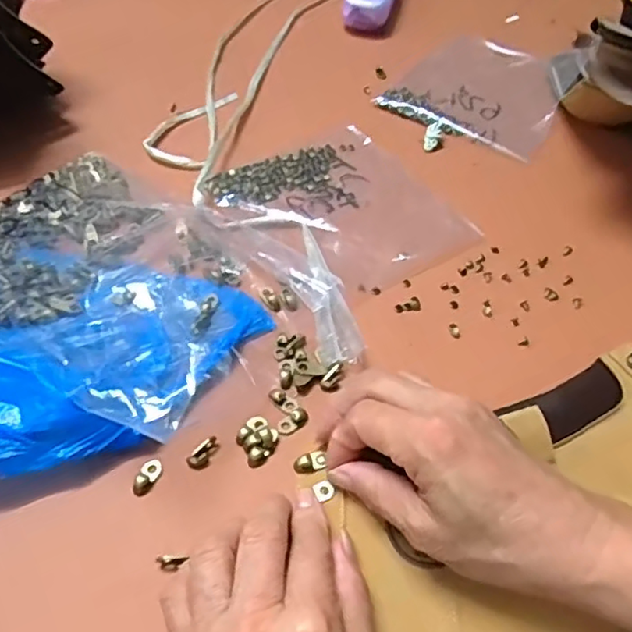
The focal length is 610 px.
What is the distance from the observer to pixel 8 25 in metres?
0.45

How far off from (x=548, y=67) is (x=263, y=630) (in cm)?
53.4

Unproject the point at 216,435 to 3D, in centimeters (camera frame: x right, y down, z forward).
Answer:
(-5.1, 6.2, 31.6)

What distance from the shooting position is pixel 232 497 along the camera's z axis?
0.993ft

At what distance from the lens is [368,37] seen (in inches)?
23.55

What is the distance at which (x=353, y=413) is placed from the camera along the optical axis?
0.28m

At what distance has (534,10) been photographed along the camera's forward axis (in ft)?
2.10

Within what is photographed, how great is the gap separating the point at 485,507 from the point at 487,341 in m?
0.15

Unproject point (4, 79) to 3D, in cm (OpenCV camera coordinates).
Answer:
(-25.3, -19.2, 49.7)

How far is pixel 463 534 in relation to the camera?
0.24 meters

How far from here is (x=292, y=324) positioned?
0.37 m

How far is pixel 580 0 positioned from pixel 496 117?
0.790 ft

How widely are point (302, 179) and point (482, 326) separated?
0.576ft

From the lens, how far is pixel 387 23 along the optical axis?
603mm

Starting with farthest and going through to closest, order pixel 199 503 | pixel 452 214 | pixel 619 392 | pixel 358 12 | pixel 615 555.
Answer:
pixel 358 12 → pixel 452 214 → pixel 619 392 → pixel 199 503 → pixel 615 555

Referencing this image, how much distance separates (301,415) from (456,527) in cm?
11.1

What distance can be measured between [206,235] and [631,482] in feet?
0.96

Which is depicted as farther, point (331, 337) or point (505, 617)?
point (331, 337)

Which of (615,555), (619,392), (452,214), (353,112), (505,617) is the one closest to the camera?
(615,555)

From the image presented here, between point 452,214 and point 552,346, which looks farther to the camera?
point 452,214

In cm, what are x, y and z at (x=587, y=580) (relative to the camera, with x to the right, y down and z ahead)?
(10.2, 10.0, 23.1)

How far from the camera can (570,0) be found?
647 millimetres

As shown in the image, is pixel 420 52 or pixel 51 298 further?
pixel 420 52
